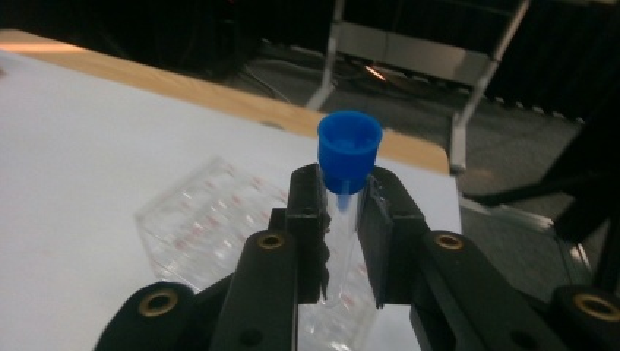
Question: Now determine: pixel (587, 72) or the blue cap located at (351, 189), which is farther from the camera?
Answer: When pixel (587, 72) and the blue cap located at (351, 189) are compared by camera distance, the farther is pixel (587, 72).

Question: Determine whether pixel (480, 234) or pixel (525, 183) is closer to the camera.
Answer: Comparing pixel (480, 234) and pixel (525, 183), the smaller distance from the camera belongs to pixel (480, 234).

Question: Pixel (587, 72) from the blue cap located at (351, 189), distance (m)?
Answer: The distance of pixel (587, 72) from the blue cap located at (351, 189) is about 2.30m.

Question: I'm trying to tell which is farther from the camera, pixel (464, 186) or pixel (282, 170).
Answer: Measured from the camera, the farther of pixel (464, 186) and pixel (282, 170) is pixel (464, 186).

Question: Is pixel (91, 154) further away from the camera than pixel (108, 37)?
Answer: no

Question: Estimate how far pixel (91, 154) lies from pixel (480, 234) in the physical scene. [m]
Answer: A straight line from pixel (480, 234) to pixel (91, 154) would be 1.22m long.

